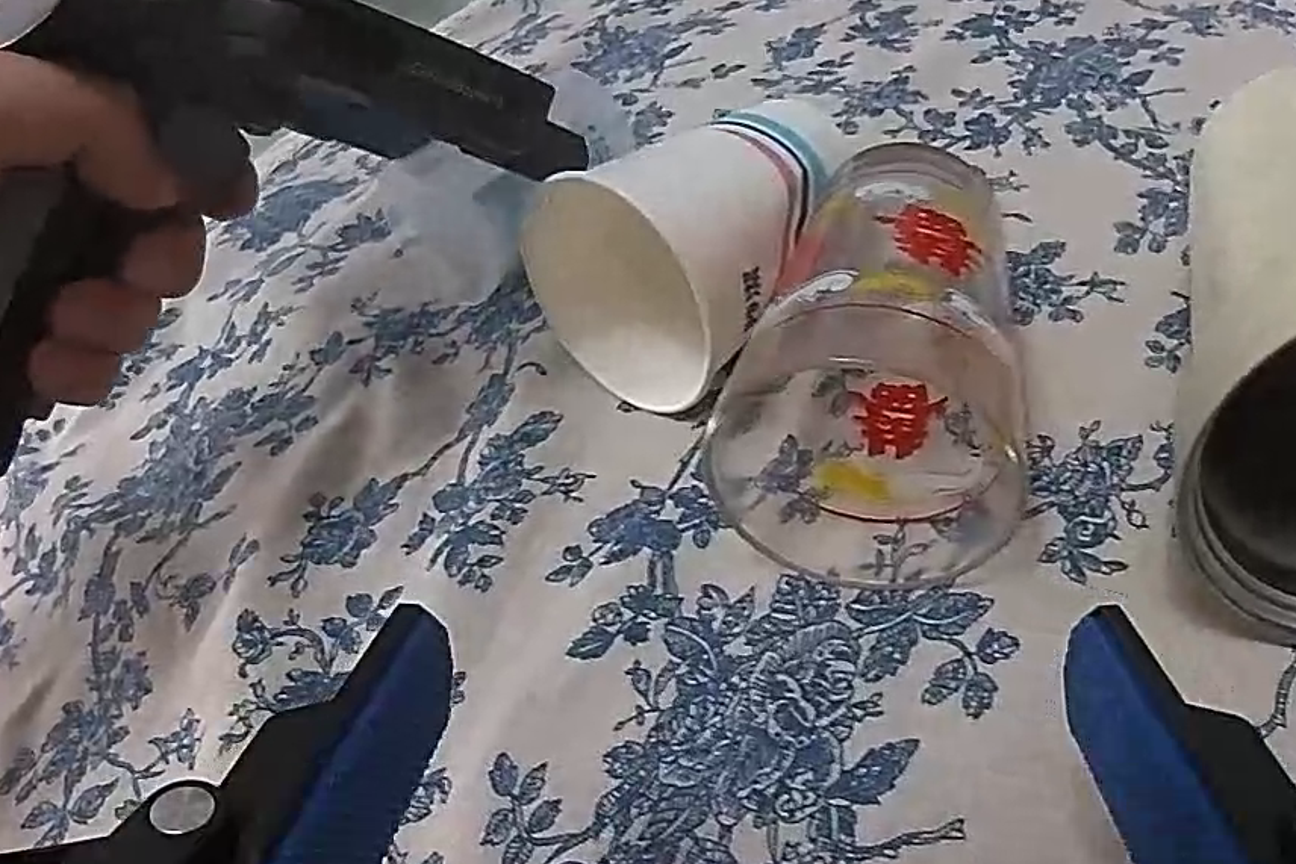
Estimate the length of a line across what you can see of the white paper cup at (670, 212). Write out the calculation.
Real size: about 8.2 cm
Edges: (585, 368), (723, 117)
Size in the image = sqrt((723 - 585)^2 + (368 - 117)^2) = 286 px
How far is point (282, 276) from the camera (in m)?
0.367
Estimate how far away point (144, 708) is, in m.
0.209
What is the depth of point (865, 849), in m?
0.160
